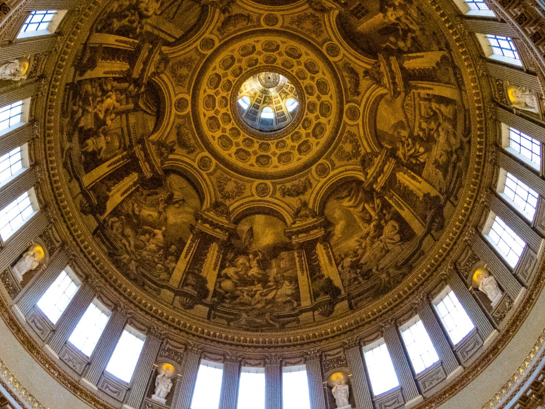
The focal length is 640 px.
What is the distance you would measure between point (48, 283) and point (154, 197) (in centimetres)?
842

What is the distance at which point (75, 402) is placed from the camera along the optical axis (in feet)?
71.8

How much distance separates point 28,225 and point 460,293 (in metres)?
17.5

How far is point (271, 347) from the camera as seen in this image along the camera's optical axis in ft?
94.4

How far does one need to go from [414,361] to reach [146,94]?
17899 millimetres

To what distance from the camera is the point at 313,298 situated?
30752 millimetres

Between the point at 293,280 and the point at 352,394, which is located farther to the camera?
the point at 293,280

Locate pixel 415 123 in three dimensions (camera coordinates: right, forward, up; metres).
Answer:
(6.84, 30.69, 3.88)

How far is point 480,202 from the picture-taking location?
27.0 m

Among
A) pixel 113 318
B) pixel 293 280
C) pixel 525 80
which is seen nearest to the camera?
pixel 525 80

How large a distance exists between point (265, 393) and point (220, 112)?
1539 cm

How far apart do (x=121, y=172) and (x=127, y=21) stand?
7.21 m

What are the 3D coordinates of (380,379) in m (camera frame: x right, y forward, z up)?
(4.29, 25.31, -6.94)

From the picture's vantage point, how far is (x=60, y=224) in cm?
2727

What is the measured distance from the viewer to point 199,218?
32766 millimetres

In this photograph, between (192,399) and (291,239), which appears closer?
(192,399)

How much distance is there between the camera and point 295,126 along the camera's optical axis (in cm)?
3460

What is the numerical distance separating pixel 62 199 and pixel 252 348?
34.9 ft

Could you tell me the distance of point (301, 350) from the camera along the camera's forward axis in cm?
2855

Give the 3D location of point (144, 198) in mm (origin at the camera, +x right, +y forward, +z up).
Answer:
(-6406, 31763, 297)

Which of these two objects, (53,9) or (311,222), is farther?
(311,222)

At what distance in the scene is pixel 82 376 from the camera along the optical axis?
23.2 metres

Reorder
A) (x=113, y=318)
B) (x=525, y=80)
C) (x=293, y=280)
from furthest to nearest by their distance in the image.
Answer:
(x=293, y=280), (x=113, y=318), (x=525, y=80)
